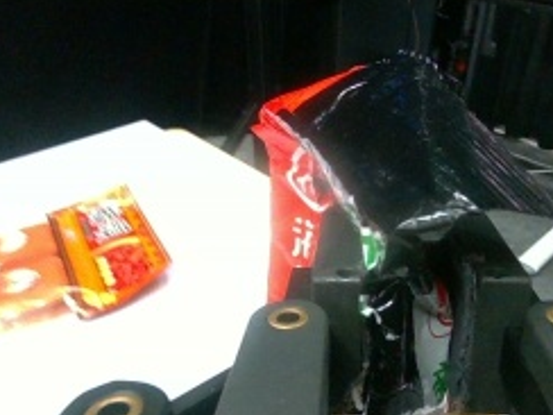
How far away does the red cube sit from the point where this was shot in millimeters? I don't see the red cube anywhere in the frame.
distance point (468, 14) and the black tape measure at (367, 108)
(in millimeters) This image doesn't seem to have a black tape measure in it.
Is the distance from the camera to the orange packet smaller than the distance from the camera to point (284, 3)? Yes.
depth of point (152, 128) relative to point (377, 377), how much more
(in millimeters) Relative to point (377, 377), point (152, 128) is further back by 687 mm.
